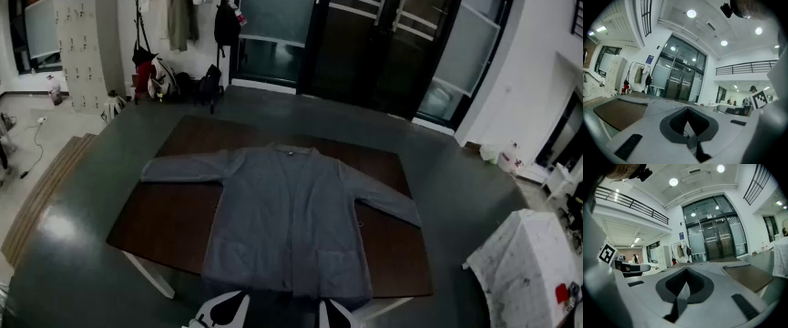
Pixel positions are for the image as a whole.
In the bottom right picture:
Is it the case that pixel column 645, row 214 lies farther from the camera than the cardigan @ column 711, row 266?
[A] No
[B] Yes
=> [B]
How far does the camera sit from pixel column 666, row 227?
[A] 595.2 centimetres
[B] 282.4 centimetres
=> [B]
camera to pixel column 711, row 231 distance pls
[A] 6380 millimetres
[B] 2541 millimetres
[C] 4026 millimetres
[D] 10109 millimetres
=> [B]
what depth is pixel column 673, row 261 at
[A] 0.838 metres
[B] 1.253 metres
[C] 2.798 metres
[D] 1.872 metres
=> [C]
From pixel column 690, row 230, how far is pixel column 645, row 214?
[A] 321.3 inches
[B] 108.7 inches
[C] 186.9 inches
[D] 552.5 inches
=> [B]
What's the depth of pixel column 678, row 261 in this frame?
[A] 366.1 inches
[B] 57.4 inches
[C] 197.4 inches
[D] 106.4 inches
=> [D]
